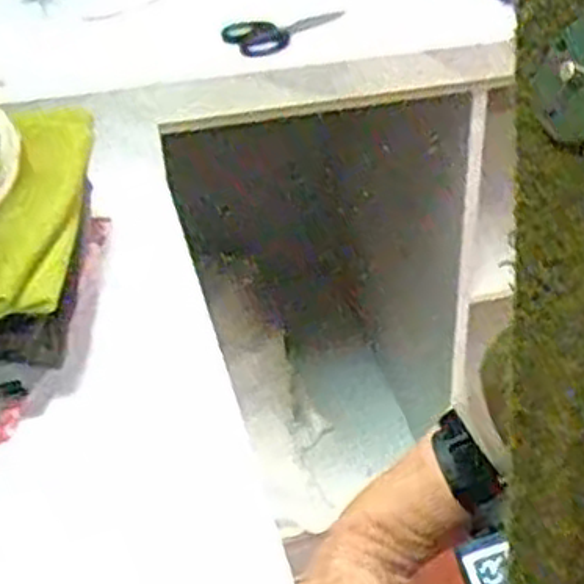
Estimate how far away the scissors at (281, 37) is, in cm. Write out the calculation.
Edge pixels: (221, 31), (343, 16)
Real size across the view ≈ 12.4 cm
Size in the image = √((343 − 221)² + (31 − 16)²) = 123 px
Focal length ≈ 1020 px
Distance from the camera = focal length × real size ÷ size in the image = 1020 × 12.4 ÷ 123 = 102.8 cm
